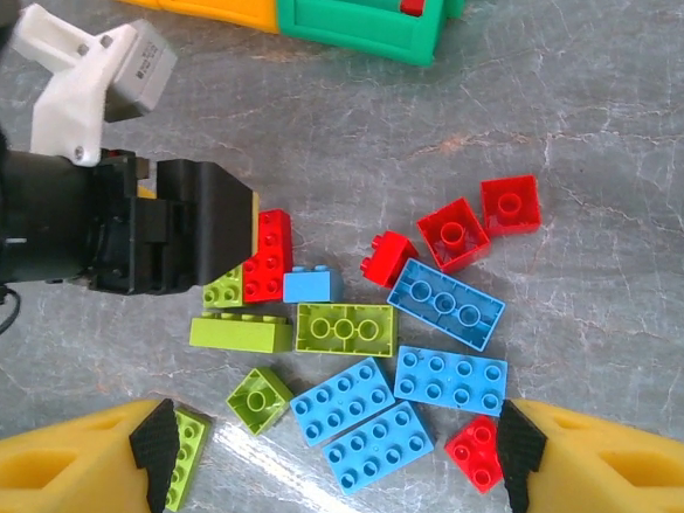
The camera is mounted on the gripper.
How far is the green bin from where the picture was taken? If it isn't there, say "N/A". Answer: 31.3 cm
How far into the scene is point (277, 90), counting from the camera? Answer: 36.5 cm
